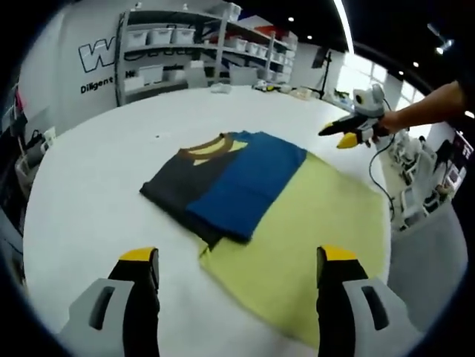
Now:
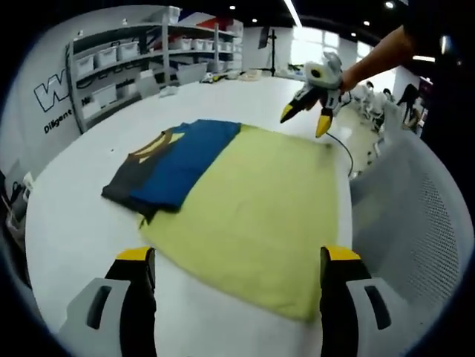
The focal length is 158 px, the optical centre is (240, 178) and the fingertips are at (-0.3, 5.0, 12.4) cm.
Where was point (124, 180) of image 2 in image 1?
[172, 181]
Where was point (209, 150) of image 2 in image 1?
[278, 174]
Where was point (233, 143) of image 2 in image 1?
[301, 171]
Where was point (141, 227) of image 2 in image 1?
[202, 256]
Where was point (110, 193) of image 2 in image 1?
[153, 194]
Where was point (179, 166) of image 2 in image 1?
[245, 185]
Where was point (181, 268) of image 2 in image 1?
[247, 310]
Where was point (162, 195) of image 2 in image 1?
[227, 219]
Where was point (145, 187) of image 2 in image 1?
[205, 202]
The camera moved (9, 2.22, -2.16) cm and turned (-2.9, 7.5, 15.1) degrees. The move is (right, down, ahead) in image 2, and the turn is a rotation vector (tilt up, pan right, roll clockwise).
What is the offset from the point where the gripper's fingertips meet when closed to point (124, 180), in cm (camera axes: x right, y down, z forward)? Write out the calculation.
In image 1: (172, 181)
Lens distortion: too large to triangulate
Depth by eye ≈ 24.7 cm
Right of the camera ≈ -22.6 cm
Down from the camera ≈ 0.5 cm
Offset = (right, down, depth) − fingertips = (-22.6, 0.5, 24.7) − (-0.3, 5.0, 12.4) = (-22.3, -4.5, 12.3) cm
Between the fingers? no
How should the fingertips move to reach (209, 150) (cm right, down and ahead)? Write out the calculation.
In image 1: (278, 174)
Lens distortion: small
With the camera's turn undone = (278, 174) rotated by (2.9, -7.5, -15.1) degrees = (254, 159)
Disparity in x = 254 − 209 = 45 px
Pixels from centre = 254 − 240 = 14 px
Depth = (focal length × move right − pixels from centre × move ahead) / disparity = (158 × 9 − 14 × (-2.16)) / 45 = (1422 − (-30.24)) / 45 = 1452.24 / 45 = 32.3 cm
Right of the camera = (x − centre x) × depth / focal length = (209 − 240) × 32.3 / 158 = -6.3 cm
Down from the camera = (y − centre y) × depth / focal length = (150 − 178) × 32.3 / 158 = -5.7 cm
Offset = (right, down, depth) − fingertips = (-6.3, -5.7, 32.3) − (-0.3, 5.0, 12.4) = (-6.0, -10.7, 19.9) cm
Between the fingers? no
